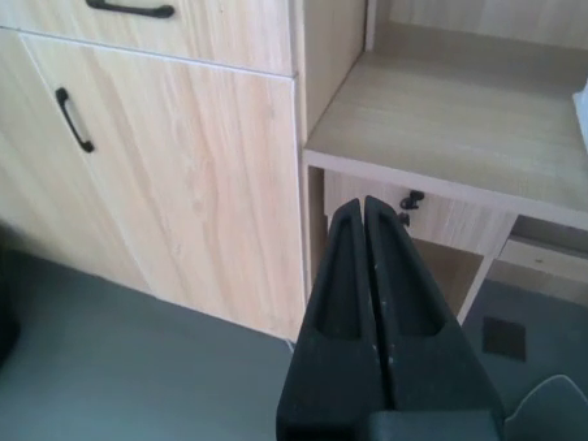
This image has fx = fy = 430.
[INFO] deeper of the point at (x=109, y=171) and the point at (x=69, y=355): The point at (x=69, y=355)
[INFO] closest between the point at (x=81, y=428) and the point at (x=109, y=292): The point at (x=81, y=428)
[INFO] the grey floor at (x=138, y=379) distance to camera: 94.0 cm
